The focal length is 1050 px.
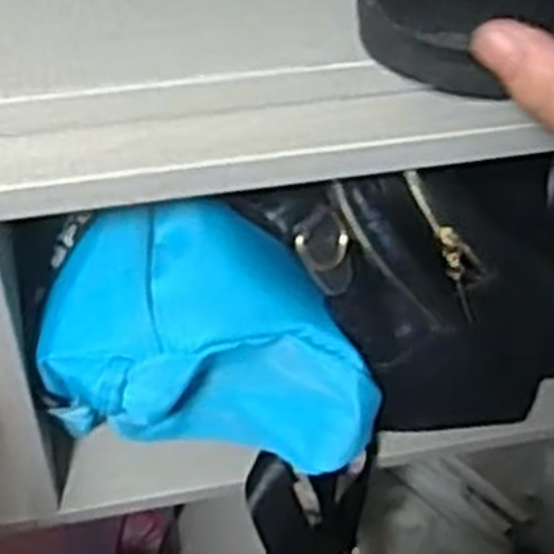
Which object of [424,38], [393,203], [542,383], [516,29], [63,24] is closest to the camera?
[516,29]

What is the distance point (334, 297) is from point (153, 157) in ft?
0.49

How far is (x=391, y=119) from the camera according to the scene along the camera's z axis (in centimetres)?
38.3

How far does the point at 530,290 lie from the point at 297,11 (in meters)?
0.34

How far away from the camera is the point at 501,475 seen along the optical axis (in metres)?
1.07

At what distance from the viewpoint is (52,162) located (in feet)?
1.22

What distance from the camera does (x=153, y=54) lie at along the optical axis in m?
0.38

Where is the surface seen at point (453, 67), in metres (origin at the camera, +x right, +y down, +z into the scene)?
(0.060, -0.071, 0.355)

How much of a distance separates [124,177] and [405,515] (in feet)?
2.50

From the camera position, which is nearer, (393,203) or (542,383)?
(393,203)

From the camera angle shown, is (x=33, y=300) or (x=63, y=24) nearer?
(x=63, y=24)

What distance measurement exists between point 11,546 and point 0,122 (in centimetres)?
71.4

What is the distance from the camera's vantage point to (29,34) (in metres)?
0.38

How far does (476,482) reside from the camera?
1056 mm

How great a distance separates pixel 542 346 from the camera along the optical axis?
2.186 ft

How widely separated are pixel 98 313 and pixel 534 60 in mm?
265

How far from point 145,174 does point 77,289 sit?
0.497 ft

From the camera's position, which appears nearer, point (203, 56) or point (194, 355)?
point (203, 56)

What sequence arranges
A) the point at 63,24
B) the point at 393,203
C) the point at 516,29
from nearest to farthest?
the point at 516,29 < the point at 63,24 < the point at 393,203

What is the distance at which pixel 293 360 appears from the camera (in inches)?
20.12

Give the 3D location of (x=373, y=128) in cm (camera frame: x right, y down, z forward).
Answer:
(3.6, -5.5, 38.3)

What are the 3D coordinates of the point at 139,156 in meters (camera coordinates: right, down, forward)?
(-0.049, -0.043, 0.374)

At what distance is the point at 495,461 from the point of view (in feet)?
3.50
